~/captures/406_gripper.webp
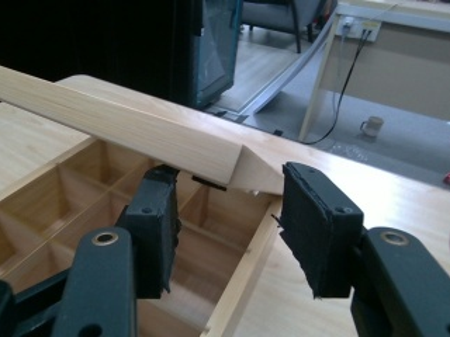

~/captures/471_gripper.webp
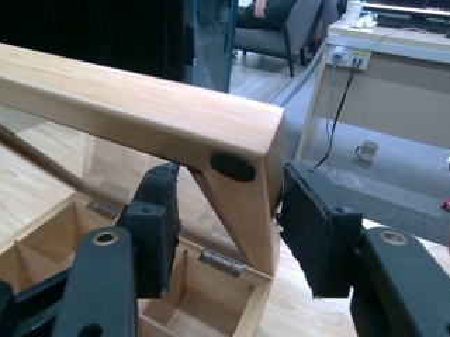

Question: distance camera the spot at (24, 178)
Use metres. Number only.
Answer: 0.45

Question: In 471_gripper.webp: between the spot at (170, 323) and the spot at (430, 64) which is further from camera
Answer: spot at (430, 64)

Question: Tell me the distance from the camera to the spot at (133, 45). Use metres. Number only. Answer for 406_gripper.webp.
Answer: 1.39

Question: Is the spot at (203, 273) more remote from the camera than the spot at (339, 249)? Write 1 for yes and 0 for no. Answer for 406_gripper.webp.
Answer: 1

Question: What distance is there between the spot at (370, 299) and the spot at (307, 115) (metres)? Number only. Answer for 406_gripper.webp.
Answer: 1.76

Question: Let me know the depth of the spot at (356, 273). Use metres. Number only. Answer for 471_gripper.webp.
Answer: 0.08

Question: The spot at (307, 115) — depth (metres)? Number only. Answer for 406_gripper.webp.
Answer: 1.74

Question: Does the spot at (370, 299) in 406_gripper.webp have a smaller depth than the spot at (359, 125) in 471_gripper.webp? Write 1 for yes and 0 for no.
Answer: 1

